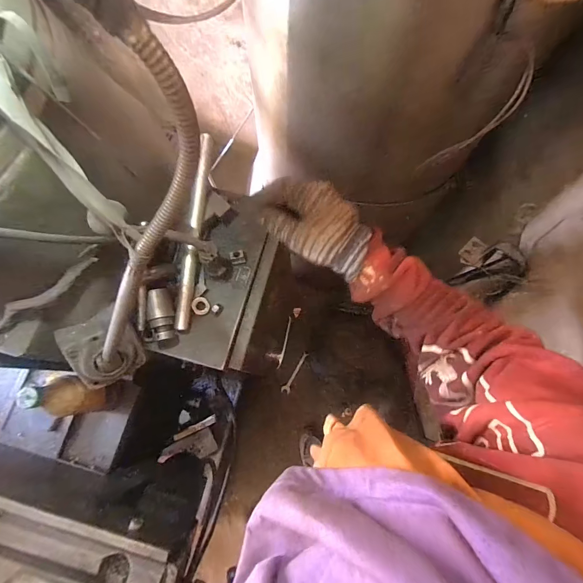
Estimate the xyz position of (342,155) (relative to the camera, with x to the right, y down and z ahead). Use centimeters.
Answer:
(11.2, -29.8, 71.6)

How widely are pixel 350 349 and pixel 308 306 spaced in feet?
0.83

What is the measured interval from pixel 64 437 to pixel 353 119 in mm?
840

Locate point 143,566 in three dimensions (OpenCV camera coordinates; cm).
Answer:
(-19.8, 36.9, 43.8)

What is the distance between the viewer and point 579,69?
60.9cm

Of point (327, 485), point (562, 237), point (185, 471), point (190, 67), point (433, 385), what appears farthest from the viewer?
point (190, 67)

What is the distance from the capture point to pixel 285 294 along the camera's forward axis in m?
1.44

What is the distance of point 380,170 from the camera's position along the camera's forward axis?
0.74 m

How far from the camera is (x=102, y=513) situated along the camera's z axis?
63.2 cm

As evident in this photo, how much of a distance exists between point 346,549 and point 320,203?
1.025 feet

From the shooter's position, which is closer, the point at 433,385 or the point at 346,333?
the point at 433,385

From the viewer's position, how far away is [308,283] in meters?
1.42

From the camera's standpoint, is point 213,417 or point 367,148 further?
point 213,417

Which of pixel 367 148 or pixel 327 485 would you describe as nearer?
pixel 327 485

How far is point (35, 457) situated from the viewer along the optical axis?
0.58m

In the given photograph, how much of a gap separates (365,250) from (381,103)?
1.275 ft

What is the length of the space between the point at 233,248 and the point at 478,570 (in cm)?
53.5

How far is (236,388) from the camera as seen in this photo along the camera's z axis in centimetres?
123.9

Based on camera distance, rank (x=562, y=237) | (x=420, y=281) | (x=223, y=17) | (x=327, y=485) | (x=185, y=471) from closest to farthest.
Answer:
(x=327, y=485) → (x=420, y=281) → (x=562, y=237) → (x=185, y=471) → (x=223, y=17)

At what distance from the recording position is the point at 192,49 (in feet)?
3.72

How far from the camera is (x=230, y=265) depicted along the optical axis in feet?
1.91

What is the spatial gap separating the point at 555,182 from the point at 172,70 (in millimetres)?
870

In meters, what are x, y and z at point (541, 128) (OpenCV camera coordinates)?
(0.553, -0.361, 0.724)
